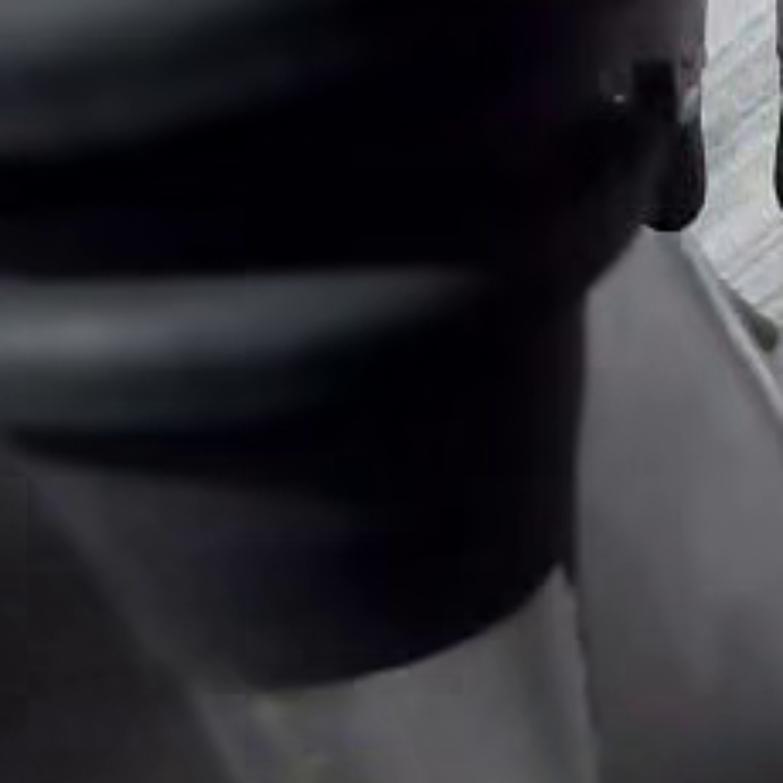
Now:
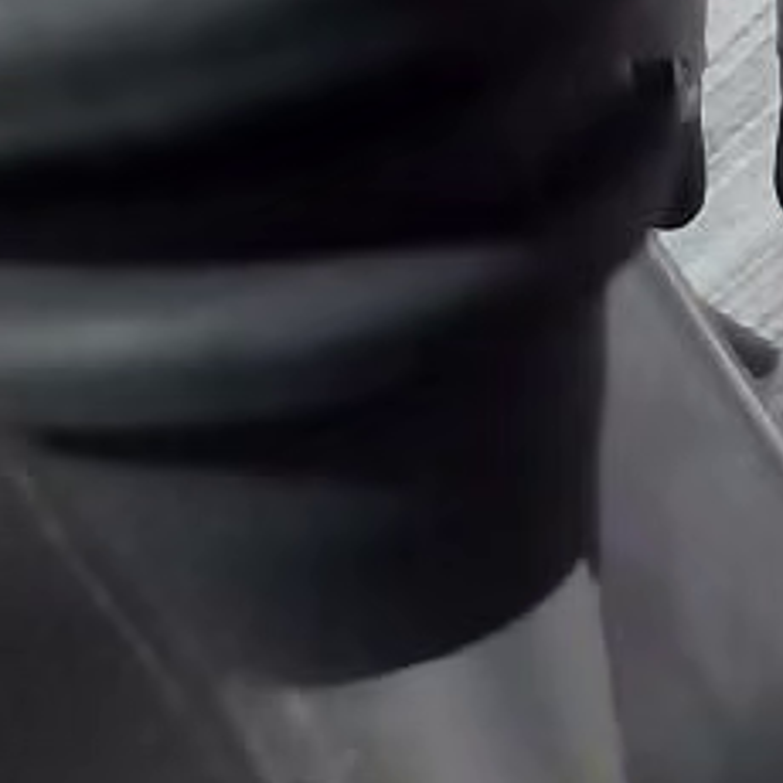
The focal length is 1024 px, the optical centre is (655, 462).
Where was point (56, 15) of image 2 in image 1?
on the gripper
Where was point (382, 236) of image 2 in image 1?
on the gripper
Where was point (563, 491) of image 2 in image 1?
on the gripper
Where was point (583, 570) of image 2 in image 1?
on the gripper
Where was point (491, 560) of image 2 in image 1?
on the gripper
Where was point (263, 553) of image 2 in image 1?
on the gripper
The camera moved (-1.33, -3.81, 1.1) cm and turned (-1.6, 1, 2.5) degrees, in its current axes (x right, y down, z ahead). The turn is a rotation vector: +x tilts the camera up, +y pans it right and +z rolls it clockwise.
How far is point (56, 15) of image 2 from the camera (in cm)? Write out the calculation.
Same point in image 1: it moves with the camera, so can't triangulate
Estimated depth ≈ 4.3 cm
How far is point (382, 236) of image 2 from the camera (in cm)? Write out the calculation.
Same point in image 1: it moves with the camera, so can't triangulate
Estimated depth ≈ 5.3 cm
